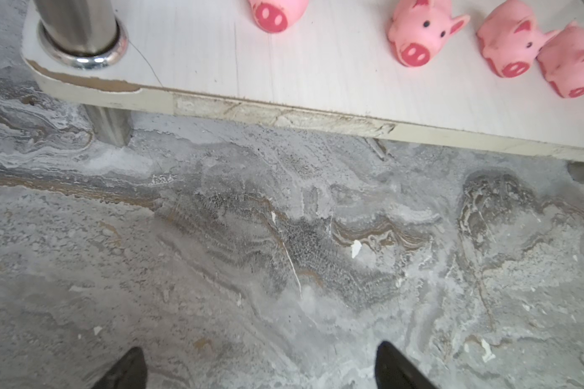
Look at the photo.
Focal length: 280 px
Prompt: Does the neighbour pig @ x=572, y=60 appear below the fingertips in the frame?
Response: No.

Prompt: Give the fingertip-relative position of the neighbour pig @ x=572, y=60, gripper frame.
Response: Right by 22.0 cm, up by 7.9 cm and forward by 15.6 cm.

